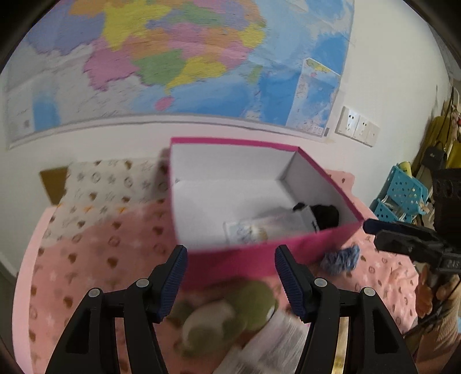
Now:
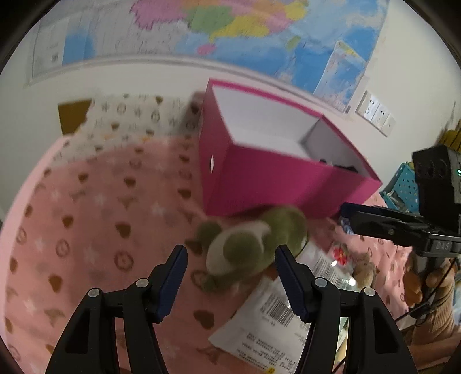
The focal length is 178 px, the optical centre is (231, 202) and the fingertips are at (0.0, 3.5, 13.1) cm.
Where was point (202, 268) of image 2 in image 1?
[180, 340]
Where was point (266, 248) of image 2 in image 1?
[227, 331]
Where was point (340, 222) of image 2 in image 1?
[322, 266]
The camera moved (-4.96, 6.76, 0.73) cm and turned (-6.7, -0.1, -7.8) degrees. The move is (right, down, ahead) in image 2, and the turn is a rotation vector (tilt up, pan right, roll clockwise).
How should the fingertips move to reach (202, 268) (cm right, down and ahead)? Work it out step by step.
Same point in image 1: (180, 340)
Lens distortion: too large to triangulate
Depth: about 16.8 cm
Right of the camera: about -2.9 cm
Down from the camera: about 6.7 cm
Offset = (right, down, depth) - fingertips = (-2.9, 6.7, 16.8) - (0.0, 3.5, 13.1) = (-2.9, 3.2, 3.7) cm
Between the fingers? no
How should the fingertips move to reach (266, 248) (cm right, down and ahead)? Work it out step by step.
Same point in image 1: (227, 331)
Lens distortion: too large to triangulate
Depth: about 14.5 cm
Right of the camera: about 3.0 cm
Down from the camera: about 3.9 cm
Offset = (right, down, depth) - fingertips = (3.0, 3.9, 14.5) - (0.0, 3.5, 13.1) = (3.0, 0.4, 1.4) cm
Between the fingers? maybe
